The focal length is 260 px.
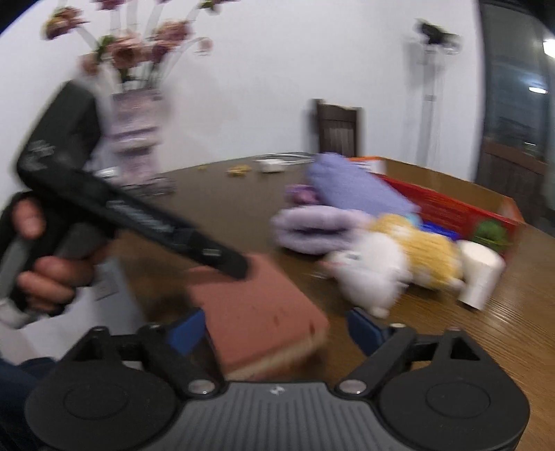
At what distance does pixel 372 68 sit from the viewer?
116.7 cm

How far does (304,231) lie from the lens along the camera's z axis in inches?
10.98

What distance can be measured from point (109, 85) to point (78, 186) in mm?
575

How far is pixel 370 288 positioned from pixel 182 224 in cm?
14.1

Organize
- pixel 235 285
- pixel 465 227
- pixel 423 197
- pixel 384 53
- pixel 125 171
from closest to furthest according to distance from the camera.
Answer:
1. pixel 235 285
2. pixel 465 227
3. pixel 423 197
4. pixel 125 171
5. pixel 384 53

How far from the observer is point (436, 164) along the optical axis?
163.3 centimetres

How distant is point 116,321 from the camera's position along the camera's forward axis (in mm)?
182

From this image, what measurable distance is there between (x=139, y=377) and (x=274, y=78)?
3.280ft

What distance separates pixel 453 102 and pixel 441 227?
1.80 m

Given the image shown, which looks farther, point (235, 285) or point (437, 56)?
point (437, 56)

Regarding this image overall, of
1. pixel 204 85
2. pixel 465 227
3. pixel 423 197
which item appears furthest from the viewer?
pixel 204 85

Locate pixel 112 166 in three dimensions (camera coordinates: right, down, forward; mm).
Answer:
(-416, -211, 525)

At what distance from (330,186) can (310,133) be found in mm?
840

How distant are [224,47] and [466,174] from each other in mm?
1821

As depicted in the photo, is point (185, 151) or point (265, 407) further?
point (185, 151)

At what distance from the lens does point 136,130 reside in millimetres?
470

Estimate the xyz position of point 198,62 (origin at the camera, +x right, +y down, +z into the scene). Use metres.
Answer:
(-0.241, -0.565, 0.594)

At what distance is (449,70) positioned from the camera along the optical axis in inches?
48.27

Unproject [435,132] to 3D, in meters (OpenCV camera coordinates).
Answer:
(1.183, -0.895, 1.537)

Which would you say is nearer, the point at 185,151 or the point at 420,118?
the point at 185,151

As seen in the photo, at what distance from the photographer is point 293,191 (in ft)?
1.16

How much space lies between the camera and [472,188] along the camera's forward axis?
16.86 inches

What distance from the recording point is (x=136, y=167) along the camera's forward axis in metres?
0.52
